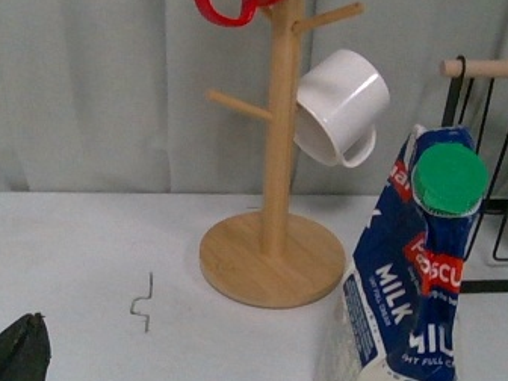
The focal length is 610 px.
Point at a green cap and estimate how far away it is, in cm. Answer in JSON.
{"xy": [451, 173], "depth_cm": 25.9}
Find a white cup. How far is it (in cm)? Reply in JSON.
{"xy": [340, 100], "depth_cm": 45.5}
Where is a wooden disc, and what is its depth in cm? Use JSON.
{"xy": [294, 278], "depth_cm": 49.4}
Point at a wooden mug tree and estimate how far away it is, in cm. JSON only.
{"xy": [269, 259], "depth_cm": 51.4}
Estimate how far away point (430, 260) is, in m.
0.257
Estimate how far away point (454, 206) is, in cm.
25.0
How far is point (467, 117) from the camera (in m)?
0.543
